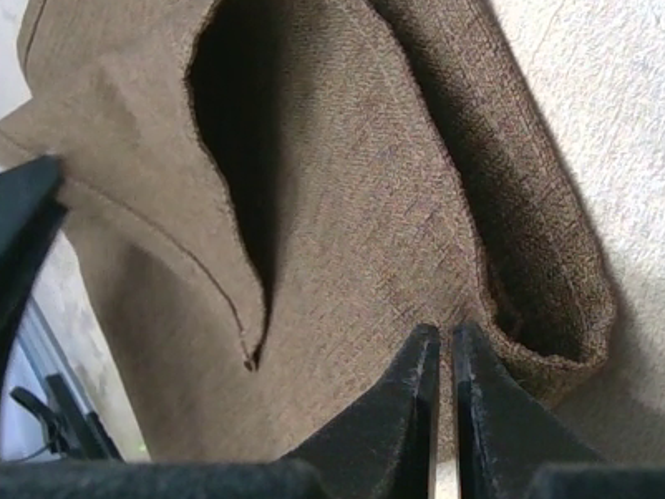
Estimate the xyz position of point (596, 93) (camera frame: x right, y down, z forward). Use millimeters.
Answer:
(43, -26, 113)

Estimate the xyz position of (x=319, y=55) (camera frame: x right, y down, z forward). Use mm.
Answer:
(-2, -44, 169)

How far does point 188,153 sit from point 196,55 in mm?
34

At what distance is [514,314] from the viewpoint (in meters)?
0.135

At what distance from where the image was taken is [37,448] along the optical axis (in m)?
0.566

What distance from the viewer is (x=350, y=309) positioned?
18.2 centimetres

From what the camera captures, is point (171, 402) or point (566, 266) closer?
point (566, 266)

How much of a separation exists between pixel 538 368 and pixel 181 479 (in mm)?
99

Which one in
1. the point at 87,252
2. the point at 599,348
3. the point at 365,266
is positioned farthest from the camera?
the point at 87,252

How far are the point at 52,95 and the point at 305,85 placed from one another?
0.195 meters

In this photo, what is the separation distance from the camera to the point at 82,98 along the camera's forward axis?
0.304 metres

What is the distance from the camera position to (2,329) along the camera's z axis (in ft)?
0.916

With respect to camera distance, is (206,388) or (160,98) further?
(206,388)

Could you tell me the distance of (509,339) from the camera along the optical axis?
0.130 m

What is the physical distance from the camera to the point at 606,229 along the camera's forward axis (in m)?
0.117

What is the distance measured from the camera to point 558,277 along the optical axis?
0.125 metres

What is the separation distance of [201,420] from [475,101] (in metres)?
0.196

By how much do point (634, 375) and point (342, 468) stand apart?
2.56 inches

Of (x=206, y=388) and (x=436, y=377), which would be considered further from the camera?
(x=206, y=388)

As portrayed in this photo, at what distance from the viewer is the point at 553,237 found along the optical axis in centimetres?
12.5

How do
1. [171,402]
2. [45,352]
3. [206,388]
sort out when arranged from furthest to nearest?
[45,352], [171,402], [206,388]

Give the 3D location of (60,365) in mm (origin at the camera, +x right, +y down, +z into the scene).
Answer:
(-194, 85, 558)

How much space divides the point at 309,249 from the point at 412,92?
0.062 meters
